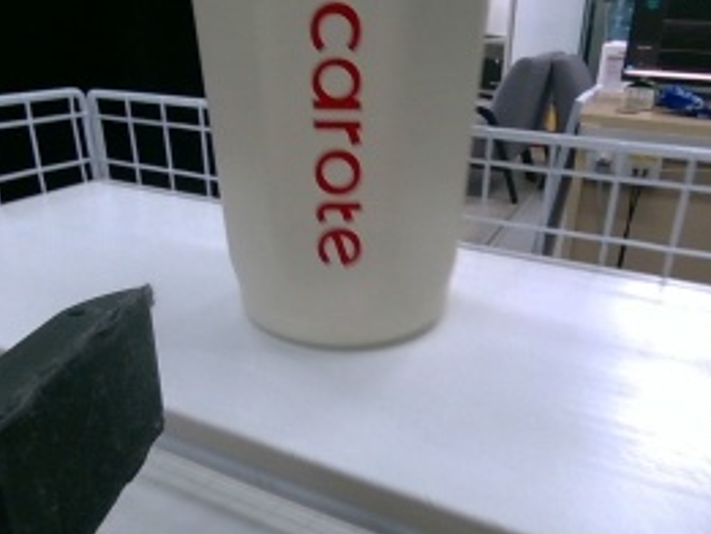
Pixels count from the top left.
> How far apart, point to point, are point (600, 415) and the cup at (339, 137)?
approximately 10 cm
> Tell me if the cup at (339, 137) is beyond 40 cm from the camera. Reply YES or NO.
NO
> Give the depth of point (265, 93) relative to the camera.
approximately 15 cm
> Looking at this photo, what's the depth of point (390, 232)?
approximately 16 cm
